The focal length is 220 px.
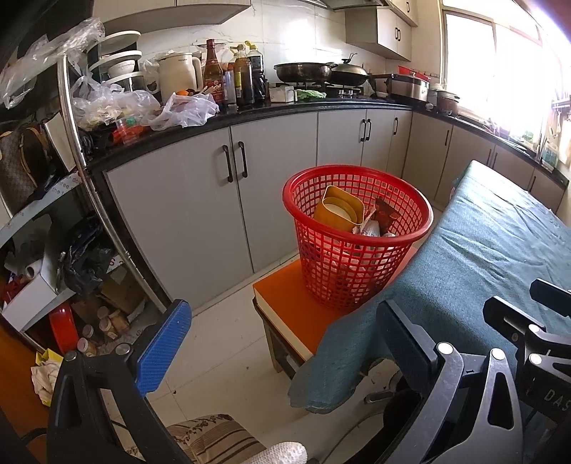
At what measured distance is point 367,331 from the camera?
18.2cm

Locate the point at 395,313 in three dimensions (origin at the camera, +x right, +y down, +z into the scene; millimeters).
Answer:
(51, 34, 86)

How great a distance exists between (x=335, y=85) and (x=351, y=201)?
129.1 cm

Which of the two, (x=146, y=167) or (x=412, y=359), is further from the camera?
(x=146, y=167)

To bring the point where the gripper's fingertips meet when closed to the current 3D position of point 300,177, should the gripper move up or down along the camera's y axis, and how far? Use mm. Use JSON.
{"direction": "up", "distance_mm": 127}

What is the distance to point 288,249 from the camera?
1117mm

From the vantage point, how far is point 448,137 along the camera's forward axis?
1.18 metres

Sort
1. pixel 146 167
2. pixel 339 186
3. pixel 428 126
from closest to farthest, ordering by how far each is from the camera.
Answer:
pixel 339 186 → pixel 146 167 → pixel 428 126

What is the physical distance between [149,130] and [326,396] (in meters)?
0.73

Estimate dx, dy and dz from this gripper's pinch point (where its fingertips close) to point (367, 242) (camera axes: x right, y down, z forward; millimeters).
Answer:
(81, -30, 73)

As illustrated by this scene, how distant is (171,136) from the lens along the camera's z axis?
49.0 cm

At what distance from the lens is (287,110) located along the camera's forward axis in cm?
68.0

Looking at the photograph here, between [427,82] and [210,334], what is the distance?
2.24m

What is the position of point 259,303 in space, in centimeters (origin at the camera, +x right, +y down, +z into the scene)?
(-4.7, 12.7, 40.6)

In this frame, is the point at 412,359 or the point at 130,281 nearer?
the point at 412,359

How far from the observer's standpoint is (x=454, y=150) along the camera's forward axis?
1.19 m

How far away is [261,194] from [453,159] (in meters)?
1.50

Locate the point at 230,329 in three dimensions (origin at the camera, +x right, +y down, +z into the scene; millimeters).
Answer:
(-231, 402, 876)

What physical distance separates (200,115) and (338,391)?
0.65m

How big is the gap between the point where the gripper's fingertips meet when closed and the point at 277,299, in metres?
0.25

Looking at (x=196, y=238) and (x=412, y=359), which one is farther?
(x=196, y=238)

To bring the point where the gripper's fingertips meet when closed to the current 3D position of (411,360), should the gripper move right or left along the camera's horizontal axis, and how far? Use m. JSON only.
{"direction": "right", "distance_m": 0.050}

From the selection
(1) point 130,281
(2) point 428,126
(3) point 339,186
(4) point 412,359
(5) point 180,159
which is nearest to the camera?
(4) point 412,359

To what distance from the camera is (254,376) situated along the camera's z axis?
0.72m

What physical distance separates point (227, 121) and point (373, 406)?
109.8 centimetres

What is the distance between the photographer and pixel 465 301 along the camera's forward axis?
14.4 centimetres

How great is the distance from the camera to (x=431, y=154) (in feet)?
4.47
